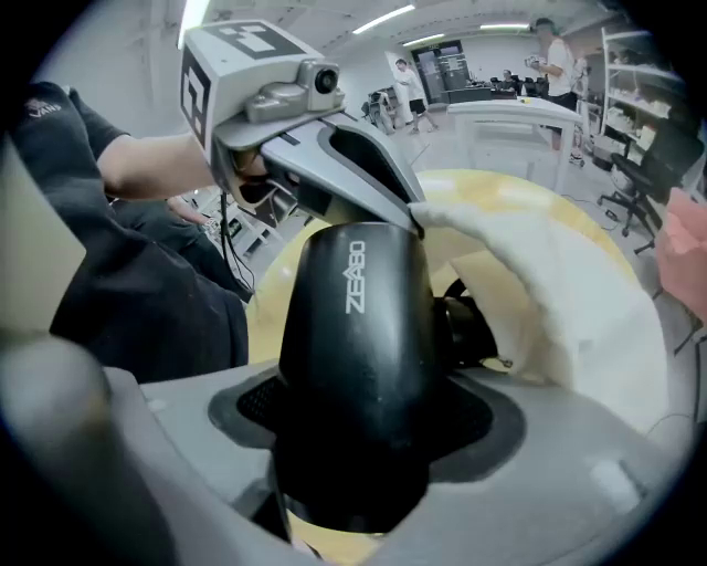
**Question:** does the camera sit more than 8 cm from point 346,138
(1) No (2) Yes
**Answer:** (2) Yes

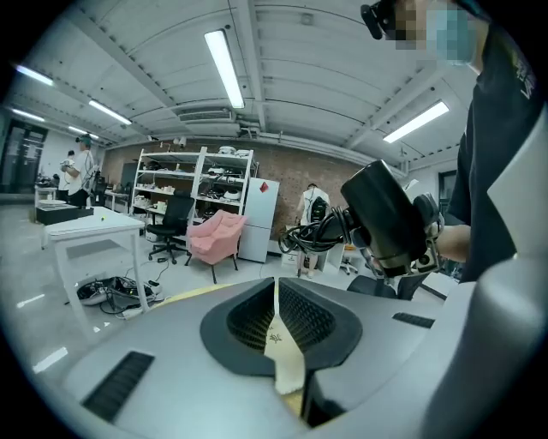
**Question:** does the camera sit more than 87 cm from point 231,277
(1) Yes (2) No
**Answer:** (1) Yes

